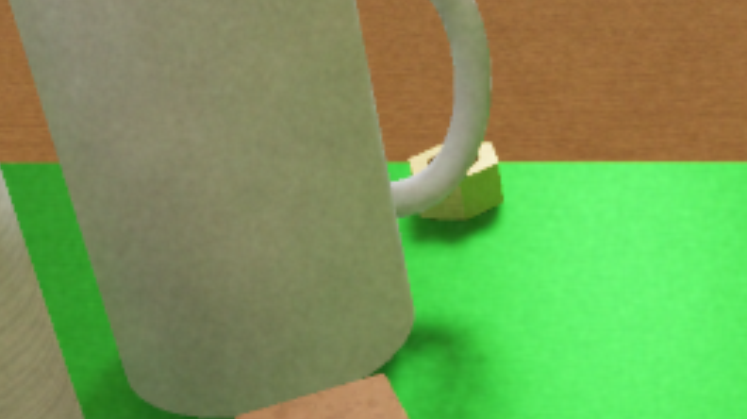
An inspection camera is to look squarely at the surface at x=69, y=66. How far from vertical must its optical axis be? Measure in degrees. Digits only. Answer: 90
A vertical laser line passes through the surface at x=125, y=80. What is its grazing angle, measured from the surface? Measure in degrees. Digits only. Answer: 0
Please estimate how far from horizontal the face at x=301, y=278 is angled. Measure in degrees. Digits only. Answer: 90
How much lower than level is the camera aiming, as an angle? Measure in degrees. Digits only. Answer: 25
